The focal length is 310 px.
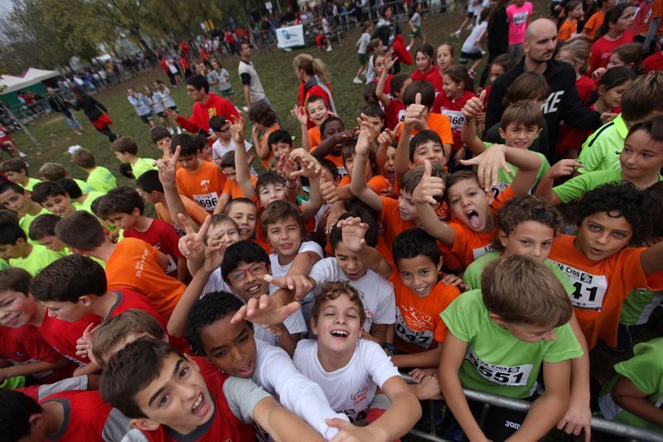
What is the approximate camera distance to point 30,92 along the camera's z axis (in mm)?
24906

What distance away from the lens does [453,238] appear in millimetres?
2607

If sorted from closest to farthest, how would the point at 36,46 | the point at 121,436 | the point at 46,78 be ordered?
the point at 121,436 → the point at 46,78 → the point at 36,46

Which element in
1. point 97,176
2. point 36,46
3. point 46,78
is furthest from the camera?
point 36,46

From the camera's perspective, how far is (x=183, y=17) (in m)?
31.5

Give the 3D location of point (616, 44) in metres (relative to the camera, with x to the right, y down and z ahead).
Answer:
(4.92, -3.05, 5.31)

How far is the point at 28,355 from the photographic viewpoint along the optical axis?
284 cm

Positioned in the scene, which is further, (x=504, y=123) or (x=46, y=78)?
(x=46, y=78)

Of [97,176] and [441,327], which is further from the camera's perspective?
[97,176]

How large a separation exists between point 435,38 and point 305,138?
12.7 metres

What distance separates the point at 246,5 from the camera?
34594 mm

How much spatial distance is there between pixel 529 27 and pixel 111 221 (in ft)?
17.7

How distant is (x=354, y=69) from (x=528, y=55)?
10.8 metres

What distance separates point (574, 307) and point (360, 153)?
83.9 inches

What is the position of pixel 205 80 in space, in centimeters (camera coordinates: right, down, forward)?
(-257, -286, 625)

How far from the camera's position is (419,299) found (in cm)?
250

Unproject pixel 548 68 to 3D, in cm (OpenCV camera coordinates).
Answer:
(264, -186, 375)

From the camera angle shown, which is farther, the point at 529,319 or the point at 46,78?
the point at 46,78

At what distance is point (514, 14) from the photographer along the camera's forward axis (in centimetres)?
659

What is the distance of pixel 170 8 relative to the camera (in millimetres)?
31125

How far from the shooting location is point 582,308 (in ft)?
7.80

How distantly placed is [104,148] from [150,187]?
11457mm

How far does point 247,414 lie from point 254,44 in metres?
30.7
